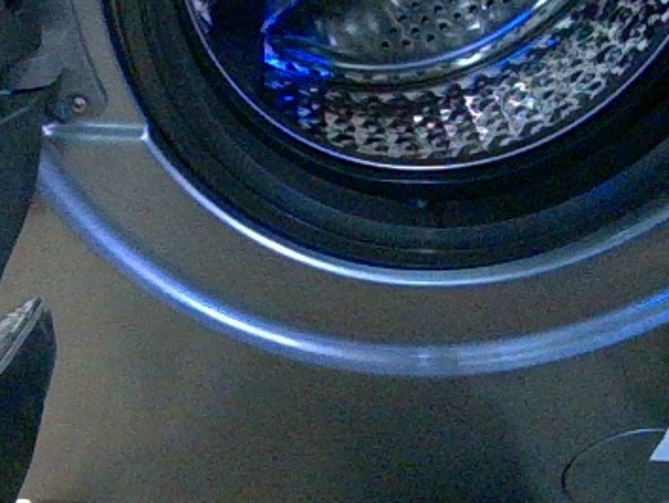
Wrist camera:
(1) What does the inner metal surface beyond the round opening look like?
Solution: It is shiny, with a bumpy texture and small dark holes.
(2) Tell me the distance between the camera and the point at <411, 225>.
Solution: About 19 inches.
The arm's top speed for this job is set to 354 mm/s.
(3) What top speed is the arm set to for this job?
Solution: The arm's top speed is set to 354 mm/s.
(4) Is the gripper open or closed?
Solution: That can't be told for sure, because only dark parts at the left edge of the photo are in view.
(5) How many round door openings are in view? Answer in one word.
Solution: One
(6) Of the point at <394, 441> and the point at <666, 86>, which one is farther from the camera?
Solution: The point at <394, 441>.
